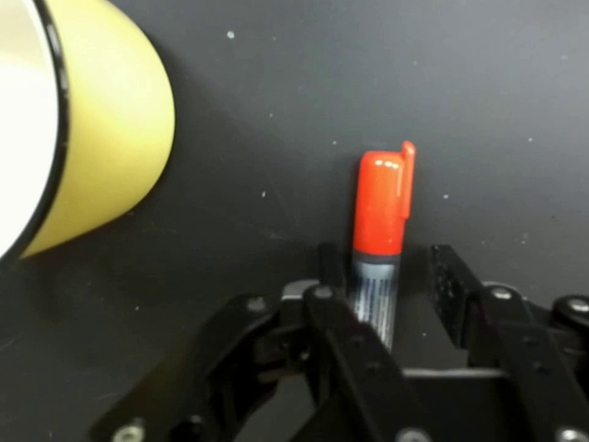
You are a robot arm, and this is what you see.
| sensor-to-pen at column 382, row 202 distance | 158 millimeters |
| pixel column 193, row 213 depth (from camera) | 181 millimeters |
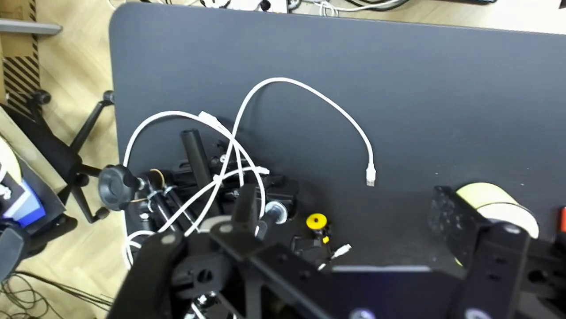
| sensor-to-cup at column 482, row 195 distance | 456 millimeters |
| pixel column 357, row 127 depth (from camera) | 514 millimeters |
